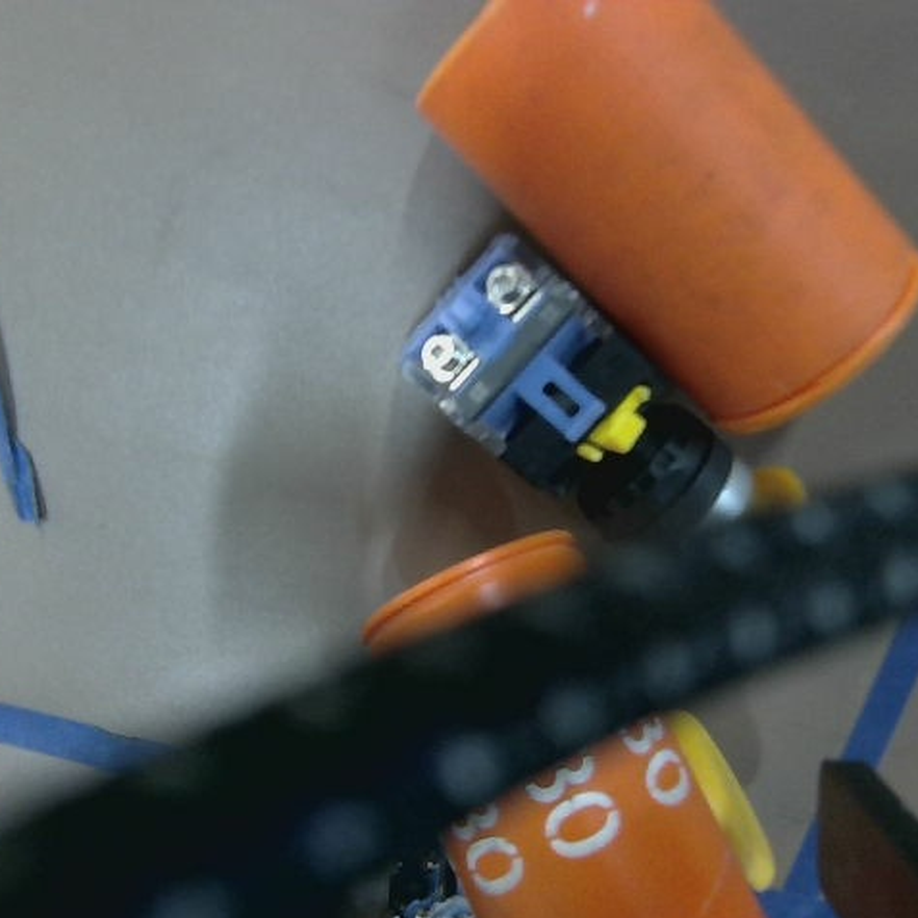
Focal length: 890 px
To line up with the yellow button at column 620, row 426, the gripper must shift right.
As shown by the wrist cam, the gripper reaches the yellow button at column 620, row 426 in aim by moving up.
